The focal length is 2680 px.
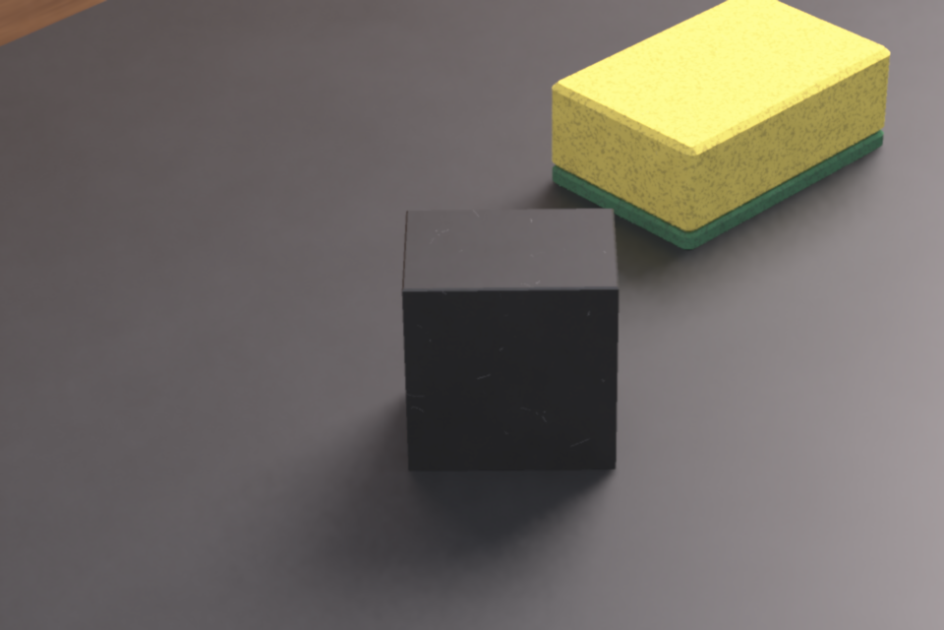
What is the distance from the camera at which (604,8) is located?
985 millimetres

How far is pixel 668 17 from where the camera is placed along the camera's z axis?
97.9 cm

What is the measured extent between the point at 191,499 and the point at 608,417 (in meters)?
0.12

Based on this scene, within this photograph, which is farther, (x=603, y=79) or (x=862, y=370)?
(x=603, y=79)

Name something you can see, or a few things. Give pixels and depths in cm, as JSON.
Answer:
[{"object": "block", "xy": [510, 340], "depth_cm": 72.5}]

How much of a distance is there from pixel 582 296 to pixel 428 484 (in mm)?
72

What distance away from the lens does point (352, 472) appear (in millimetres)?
750

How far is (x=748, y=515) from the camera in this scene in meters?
0.73

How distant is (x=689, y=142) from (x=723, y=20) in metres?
0.08

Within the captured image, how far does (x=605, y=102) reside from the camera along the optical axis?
2.787 ft

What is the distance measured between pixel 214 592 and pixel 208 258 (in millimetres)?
166

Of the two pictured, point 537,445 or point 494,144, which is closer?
point 537,445

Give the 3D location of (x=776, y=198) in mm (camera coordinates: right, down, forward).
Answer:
(98, -38, 865)

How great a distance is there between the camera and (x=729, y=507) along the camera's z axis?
0.73m

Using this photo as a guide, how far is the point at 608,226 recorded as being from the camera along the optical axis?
0.74m

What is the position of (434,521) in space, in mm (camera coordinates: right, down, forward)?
(-10, 56, 732)

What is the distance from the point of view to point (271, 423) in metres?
0.77
